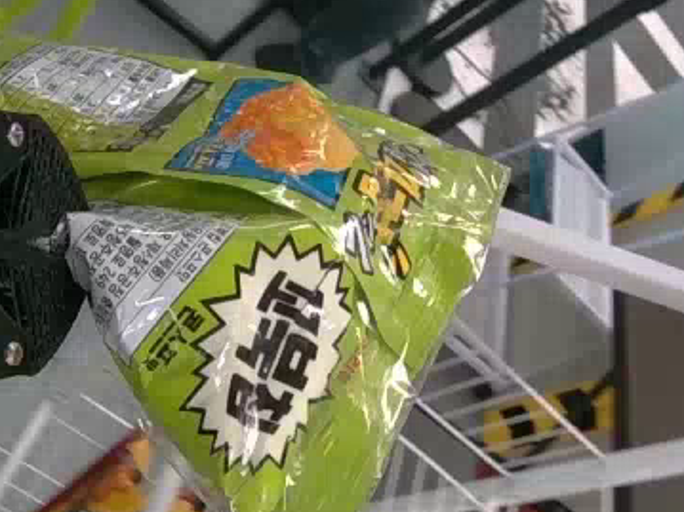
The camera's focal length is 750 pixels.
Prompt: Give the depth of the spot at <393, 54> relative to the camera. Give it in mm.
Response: 2537 millimetres.

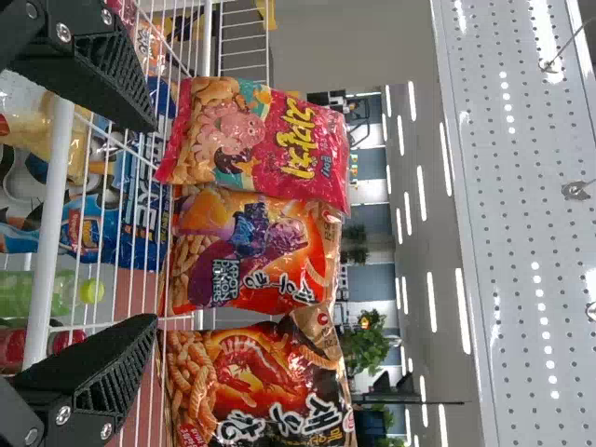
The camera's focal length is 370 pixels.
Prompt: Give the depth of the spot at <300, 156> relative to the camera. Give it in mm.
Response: 447 millimetres.

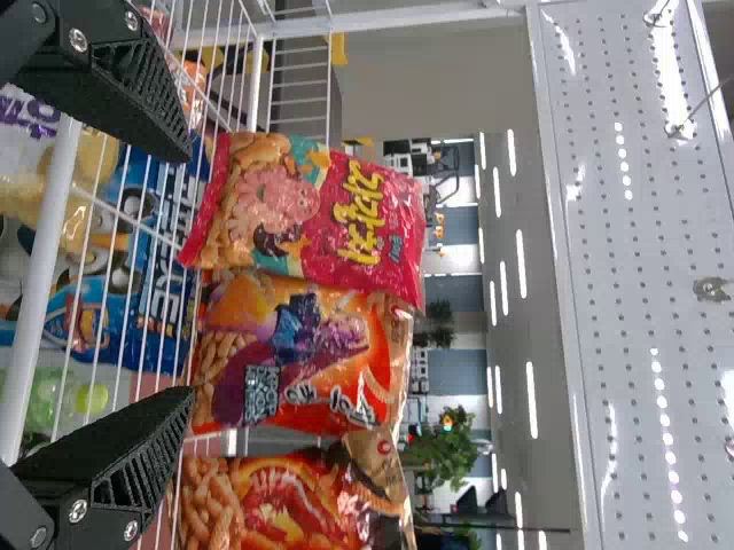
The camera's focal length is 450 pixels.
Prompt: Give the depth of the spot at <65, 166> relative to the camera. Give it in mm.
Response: 271 millimetres.

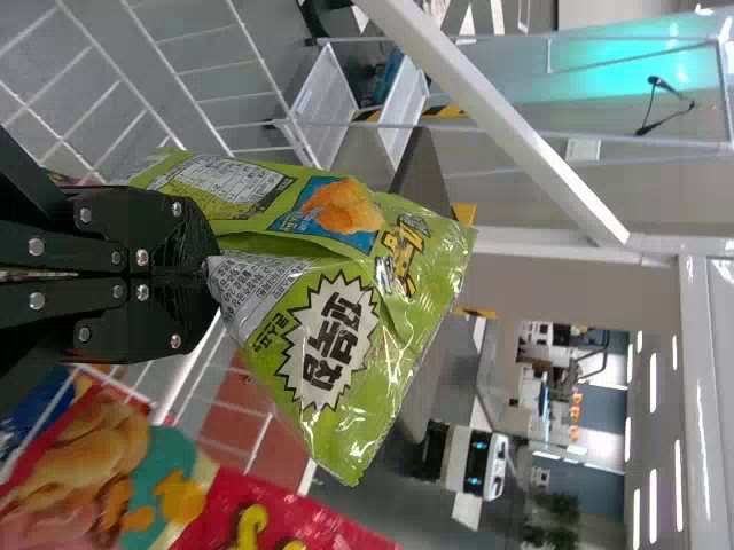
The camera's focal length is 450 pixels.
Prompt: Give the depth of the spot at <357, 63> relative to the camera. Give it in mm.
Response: 2431 millimetres.

